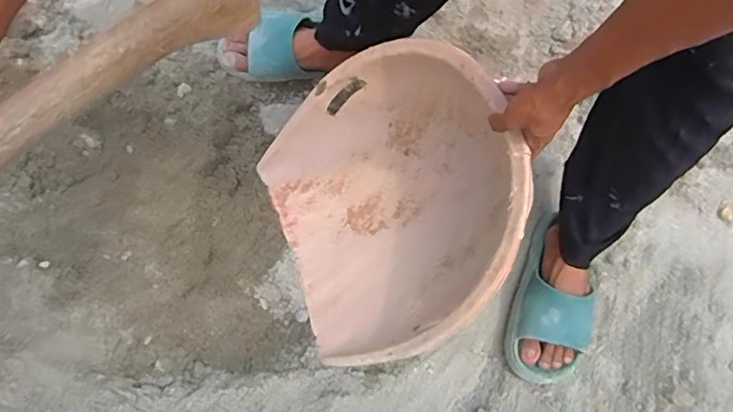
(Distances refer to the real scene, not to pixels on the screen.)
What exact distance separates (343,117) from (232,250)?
29.3cm

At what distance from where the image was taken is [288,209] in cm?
93.2

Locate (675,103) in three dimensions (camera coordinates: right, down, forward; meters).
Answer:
(0.357, -0.119, 0.622)

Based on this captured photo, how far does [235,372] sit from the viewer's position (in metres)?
0.817

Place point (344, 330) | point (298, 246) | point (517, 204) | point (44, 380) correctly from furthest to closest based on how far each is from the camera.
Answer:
point (298, 246) > point (344, 330) > point (44, 380) > point (517, 204)

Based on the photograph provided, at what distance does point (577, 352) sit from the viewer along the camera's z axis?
2.841 feet

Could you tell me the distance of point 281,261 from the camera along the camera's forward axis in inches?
35.96

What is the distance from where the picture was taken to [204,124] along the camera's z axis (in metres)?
0.894

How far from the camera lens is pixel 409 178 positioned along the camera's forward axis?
2.898 ft

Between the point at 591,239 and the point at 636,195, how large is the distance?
0.320 feet

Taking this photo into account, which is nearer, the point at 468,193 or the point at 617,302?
the point at 468,193

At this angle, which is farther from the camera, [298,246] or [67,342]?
[298,246]

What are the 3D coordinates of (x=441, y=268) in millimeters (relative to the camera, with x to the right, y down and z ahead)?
(113, 94, 813)

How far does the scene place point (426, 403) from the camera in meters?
0.840

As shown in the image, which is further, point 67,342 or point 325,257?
point 325,257

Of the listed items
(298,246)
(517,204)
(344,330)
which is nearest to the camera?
(517,204)

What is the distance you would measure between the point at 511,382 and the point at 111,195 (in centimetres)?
74.1

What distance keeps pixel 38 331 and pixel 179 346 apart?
190mm

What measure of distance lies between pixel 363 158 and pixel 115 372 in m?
0.503

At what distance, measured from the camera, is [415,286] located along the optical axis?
0.821m

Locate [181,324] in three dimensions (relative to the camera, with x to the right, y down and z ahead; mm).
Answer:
(-288, 184, 837)

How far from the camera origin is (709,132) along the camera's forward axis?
2.082ft

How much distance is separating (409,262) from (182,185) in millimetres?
382
